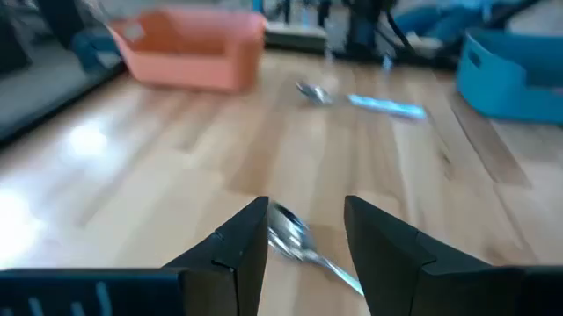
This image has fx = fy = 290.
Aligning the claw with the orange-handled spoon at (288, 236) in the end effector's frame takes 1 centimetre left and 7 centimetres down.
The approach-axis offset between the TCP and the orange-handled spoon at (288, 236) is 9 centimetres.
